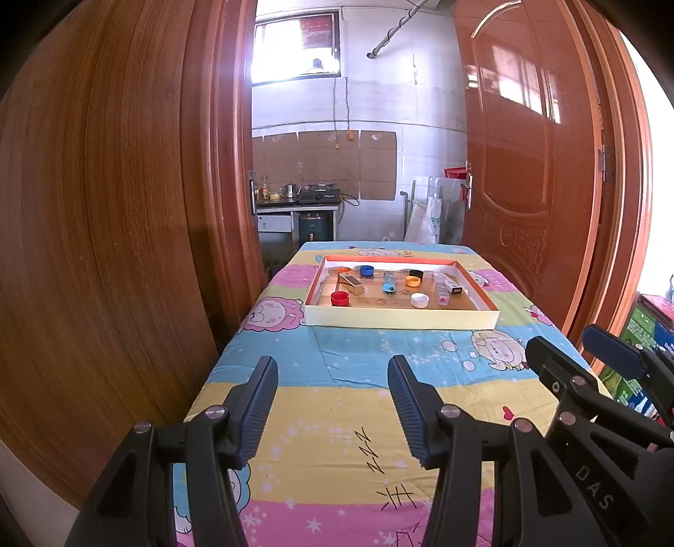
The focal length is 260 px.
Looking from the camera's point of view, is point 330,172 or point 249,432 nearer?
point 249,432

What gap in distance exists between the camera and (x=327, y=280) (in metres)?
0.52

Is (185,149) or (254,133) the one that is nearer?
(185,149)

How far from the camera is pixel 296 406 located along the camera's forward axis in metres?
0.23

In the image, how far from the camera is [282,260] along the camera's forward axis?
2.24 meters

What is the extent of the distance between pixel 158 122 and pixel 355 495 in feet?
1.25

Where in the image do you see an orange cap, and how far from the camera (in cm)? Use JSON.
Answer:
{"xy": [414, 281], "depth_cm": 47.9}

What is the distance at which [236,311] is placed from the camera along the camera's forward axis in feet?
1.32

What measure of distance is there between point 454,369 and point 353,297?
22.2cm

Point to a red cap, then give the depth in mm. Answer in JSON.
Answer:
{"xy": [339, 298], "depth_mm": 436}

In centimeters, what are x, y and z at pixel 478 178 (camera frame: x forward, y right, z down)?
(105.0, 67.2, -46.9)

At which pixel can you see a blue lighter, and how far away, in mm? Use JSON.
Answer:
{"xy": [388, 283], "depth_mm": 465}

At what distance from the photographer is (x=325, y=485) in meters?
0.15

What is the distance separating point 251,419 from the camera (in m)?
0.07

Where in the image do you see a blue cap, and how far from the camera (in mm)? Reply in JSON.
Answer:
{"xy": [366, 270], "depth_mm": 532}

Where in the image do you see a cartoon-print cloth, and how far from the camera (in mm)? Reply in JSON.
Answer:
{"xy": [358, 405], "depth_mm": 234}

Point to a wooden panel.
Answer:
(104, 232)

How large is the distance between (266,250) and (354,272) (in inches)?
72.70

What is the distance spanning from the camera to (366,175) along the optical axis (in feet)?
7.38

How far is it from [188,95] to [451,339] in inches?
20.33

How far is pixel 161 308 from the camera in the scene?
21.9cm

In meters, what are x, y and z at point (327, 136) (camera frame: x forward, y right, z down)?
(2.134, -0.085, -1.262)

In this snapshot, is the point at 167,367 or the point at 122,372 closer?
the point at 122,372
